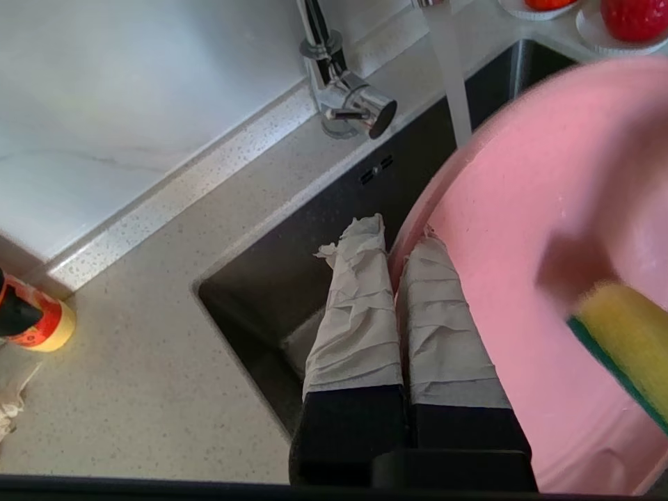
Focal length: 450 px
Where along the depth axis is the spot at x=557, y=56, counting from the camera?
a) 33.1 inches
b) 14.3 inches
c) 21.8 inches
c
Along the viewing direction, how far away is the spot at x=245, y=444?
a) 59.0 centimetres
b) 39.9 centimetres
b
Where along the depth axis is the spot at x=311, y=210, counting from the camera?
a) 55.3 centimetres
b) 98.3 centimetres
a
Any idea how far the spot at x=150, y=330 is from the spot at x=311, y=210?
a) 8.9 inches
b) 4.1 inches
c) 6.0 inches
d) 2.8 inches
a
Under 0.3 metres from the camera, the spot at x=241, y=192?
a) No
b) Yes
a
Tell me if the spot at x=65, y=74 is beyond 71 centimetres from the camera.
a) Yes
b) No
b
